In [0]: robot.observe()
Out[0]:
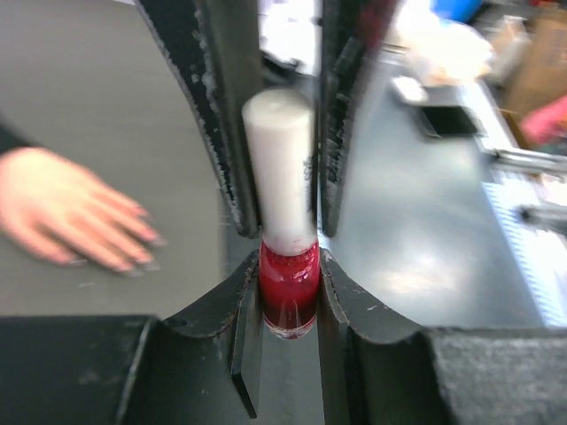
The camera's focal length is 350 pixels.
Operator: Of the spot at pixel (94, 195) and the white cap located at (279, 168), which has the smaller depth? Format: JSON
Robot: {"value": "white cap located at (279, 168)"}
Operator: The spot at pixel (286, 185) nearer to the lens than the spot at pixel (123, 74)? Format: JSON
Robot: {"value": true}
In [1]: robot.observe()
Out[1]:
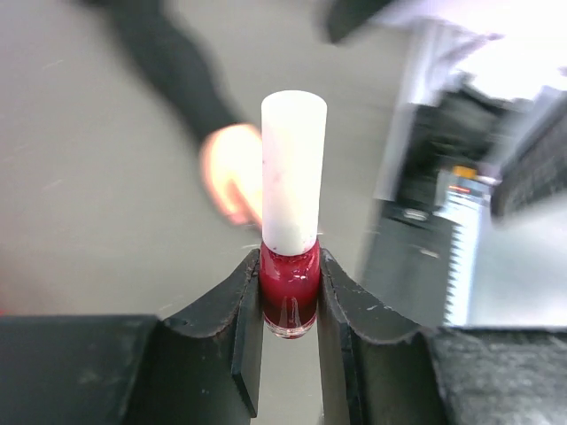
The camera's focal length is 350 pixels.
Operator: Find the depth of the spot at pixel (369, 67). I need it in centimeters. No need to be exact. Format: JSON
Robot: {"value_cm": 55}
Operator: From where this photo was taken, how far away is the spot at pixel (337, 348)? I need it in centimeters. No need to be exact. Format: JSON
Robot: {"value_cm": 7}
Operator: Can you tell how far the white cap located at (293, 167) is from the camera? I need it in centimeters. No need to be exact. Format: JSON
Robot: {"value_cm": 8}
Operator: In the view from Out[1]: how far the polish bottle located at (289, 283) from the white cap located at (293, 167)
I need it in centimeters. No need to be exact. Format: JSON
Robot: {"value_cm": 4}
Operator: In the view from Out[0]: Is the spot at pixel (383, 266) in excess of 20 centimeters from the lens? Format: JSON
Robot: {"value": true}
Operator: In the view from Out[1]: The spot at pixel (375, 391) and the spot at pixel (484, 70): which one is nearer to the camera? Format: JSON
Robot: {"value": "spot at pixel (375, 391)"}
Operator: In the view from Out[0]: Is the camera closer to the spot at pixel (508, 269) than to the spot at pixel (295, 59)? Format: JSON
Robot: {"value": false}
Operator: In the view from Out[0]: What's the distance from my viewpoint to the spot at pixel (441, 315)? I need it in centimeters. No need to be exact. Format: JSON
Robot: {"value_cm": 45}
